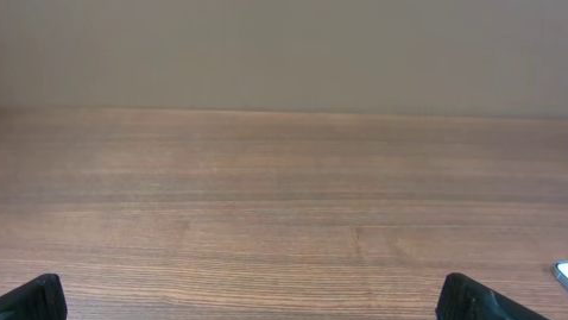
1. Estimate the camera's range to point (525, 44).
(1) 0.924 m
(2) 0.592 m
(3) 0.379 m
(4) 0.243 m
(2) 0.592 m
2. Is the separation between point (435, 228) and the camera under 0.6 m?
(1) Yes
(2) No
(1) Yes
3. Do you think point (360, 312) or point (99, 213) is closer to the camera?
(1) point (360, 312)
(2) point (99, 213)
(1) point (360, 312)
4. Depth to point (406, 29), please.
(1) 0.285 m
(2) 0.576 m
(2) 0.576 m
